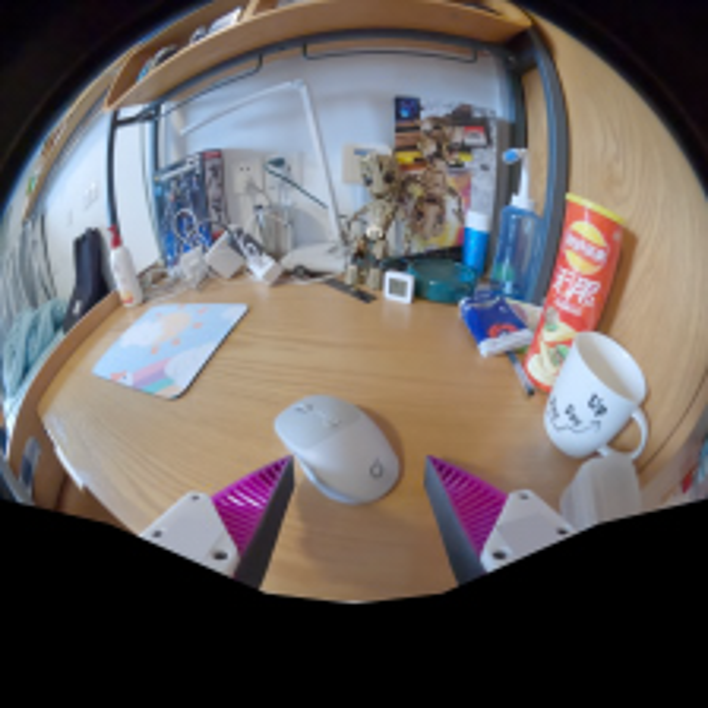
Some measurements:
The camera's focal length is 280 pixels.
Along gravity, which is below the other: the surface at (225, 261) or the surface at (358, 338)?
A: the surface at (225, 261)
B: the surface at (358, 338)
B
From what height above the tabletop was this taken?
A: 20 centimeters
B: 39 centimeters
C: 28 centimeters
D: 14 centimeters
A
